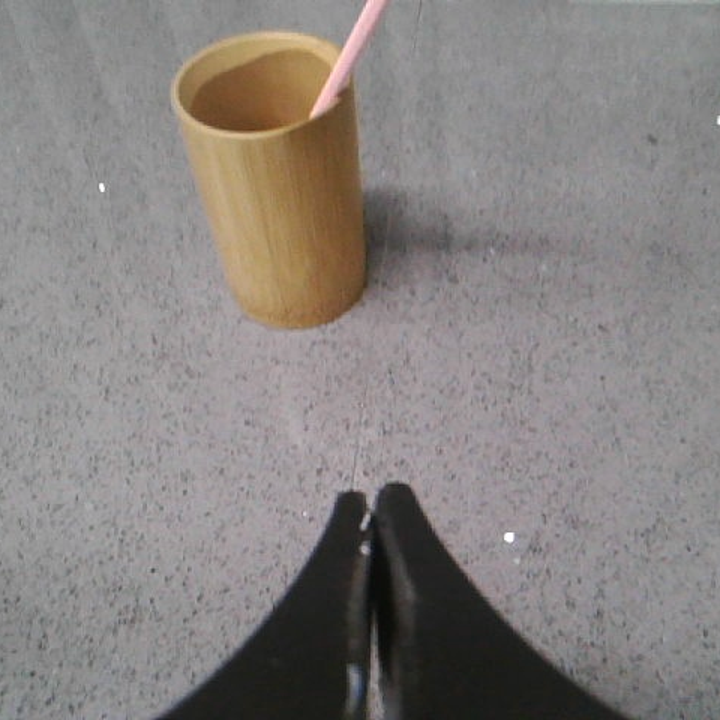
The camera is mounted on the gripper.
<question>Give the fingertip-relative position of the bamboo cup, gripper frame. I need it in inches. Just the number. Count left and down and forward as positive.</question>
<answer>[+1.6, -1.2, +8.6]</answer>
